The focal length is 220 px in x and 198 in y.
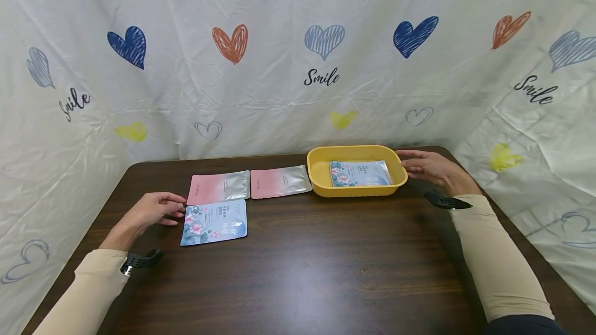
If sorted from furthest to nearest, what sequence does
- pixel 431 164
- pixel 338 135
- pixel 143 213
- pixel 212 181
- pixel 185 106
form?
pixel 338 135 → pixel 212 181 → pixel 185 106 → pixel 431 164 → pixel 143 213

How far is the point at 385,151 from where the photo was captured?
623mm

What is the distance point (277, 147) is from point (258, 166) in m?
0.092

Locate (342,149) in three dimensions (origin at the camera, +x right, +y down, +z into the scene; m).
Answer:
(0.150, -0.058, 0.637)

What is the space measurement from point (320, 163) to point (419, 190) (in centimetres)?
28.2

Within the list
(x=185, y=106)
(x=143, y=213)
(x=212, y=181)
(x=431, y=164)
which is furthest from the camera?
(x=212, y=181)

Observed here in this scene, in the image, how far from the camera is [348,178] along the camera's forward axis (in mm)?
604

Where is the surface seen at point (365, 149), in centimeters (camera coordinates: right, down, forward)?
(21.6, -5.8, 63.6)

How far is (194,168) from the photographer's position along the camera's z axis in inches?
26.33

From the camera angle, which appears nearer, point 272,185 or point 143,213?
point 143,213

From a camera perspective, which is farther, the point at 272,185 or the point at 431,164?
the point at 272,185

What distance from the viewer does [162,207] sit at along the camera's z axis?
1.581 feet

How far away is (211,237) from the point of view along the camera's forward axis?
1.649 ft

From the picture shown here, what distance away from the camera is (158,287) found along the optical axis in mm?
435

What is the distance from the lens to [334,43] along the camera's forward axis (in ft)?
1.513

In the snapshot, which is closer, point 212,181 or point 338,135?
point 212,181

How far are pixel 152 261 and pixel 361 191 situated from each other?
0.485 meters

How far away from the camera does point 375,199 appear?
0.580 metres

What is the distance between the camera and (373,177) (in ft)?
1.980

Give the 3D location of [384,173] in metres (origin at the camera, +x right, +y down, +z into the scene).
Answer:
(0.261, 0.019, 0.612)

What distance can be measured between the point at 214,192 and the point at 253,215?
138 mm

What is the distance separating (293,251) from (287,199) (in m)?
0.154

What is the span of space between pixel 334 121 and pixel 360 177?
0.641 feet
